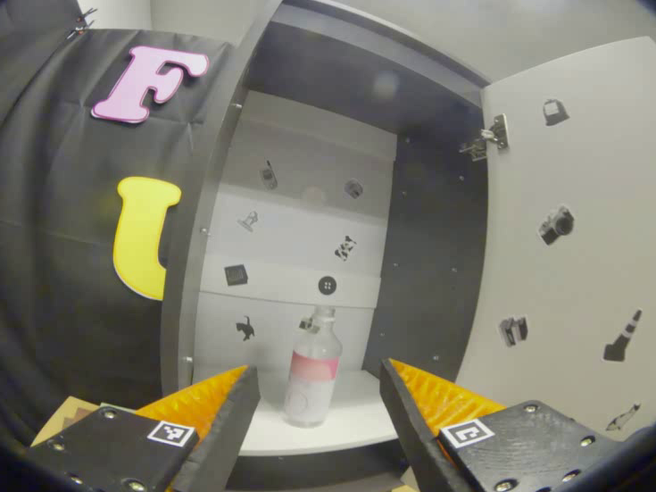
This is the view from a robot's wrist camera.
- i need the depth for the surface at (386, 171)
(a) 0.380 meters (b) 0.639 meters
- (b)
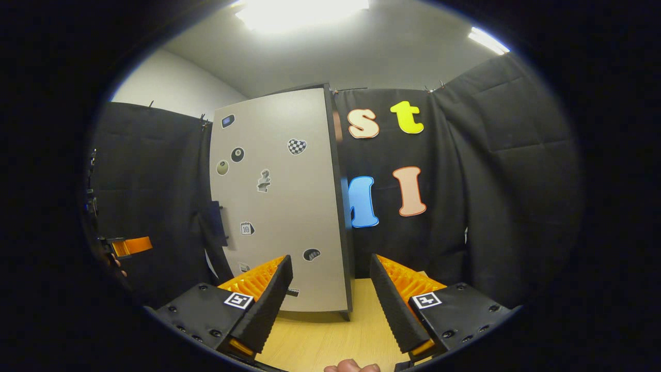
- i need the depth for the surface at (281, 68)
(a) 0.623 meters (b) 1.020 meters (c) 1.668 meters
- (c)
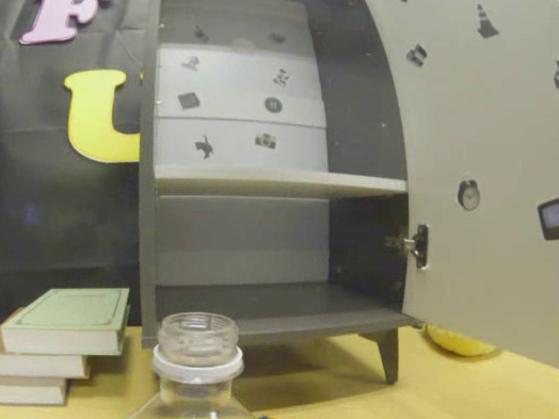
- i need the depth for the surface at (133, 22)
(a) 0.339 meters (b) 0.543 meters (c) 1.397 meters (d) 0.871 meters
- (d)
